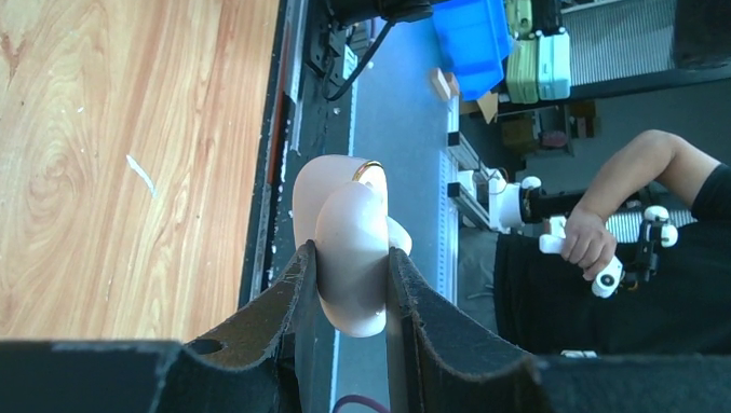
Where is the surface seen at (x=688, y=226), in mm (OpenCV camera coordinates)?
(590, 37, 857)

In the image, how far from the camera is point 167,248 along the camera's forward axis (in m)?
0.33

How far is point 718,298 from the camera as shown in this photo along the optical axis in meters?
0.81

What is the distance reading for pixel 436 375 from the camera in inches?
2.68

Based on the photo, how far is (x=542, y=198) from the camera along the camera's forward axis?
1126 mm

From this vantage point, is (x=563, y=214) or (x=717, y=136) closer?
(x=563, y=214)

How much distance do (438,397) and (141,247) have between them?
29.3cm

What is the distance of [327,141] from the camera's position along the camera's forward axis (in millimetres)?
528

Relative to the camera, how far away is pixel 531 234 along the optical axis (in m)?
1.13

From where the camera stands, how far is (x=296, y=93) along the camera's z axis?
487 millimetres

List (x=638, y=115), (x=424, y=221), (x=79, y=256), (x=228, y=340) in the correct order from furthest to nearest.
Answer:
(x=638, y=115), (x=424, y=221), (x=79, y=256), (x=228, y=340)

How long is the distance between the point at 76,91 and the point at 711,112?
4875 mm

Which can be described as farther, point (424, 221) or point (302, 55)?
point (424, 221)

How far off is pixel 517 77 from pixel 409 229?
3564 mm

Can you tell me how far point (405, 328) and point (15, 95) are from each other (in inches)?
10.29

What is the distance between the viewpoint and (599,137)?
168.43 inches

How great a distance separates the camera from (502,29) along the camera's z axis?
0.98m

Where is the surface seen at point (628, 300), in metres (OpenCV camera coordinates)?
(0.487, 0.174, 0.869)

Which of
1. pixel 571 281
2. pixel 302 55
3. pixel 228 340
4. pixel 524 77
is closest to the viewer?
pixel 228 340

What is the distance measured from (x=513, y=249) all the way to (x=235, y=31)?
0.81m

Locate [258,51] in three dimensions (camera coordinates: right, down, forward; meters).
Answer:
(-0.100, -0.145, 0.433)

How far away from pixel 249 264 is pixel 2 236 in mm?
195

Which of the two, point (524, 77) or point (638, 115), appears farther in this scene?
point (638, 115)
